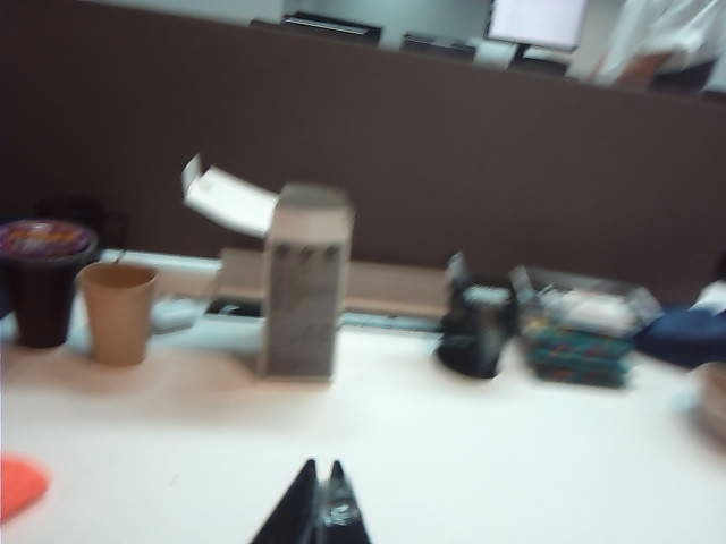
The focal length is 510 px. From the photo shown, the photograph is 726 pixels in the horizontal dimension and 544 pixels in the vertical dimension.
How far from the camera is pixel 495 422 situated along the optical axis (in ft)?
1.803

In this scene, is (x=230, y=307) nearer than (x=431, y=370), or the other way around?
(x=431, y=370)

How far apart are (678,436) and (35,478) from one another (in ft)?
2.038

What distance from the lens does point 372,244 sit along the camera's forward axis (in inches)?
30.92

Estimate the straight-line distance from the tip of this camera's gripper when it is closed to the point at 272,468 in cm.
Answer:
38.1

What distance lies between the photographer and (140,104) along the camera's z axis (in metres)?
0.678

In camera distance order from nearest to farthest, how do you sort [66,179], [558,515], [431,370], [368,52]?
[558,515], [431,370], [368,52], [66,179]

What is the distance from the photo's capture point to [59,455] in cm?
42.4

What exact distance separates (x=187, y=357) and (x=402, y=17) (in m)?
2.748

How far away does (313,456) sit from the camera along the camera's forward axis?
466mm

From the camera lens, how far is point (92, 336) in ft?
1.742

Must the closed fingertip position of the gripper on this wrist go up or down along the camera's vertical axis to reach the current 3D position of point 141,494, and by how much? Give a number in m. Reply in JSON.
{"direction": "down", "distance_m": 0.134}

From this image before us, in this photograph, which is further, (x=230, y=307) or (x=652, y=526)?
(x=230, y=307)

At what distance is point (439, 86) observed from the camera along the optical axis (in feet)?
2.274

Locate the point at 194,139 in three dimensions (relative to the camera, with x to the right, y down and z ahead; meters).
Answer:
(-0.242, -0.181, 0.702)

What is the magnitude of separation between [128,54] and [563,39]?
2302mm

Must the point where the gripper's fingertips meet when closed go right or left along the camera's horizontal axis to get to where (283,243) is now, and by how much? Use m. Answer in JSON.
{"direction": "left", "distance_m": 0.077}

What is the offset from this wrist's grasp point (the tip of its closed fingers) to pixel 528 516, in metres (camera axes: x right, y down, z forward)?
(0.141, 0.168, 0.344)

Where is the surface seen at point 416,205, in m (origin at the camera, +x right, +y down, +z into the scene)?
(0.066, -0.101, 0.763)

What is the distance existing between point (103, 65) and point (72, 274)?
297 mm

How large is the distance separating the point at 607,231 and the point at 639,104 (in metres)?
0.189

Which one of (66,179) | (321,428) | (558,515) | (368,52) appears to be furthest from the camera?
(66,179)

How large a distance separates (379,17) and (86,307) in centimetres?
275.4

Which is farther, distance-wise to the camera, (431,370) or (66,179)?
(66,179)

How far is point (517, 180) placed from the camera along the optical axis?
0.758 m

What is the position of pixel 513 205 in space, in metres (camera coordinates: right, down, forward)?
(0.211, -0.102, 0.774)

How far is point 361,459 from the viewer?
470 millimetres
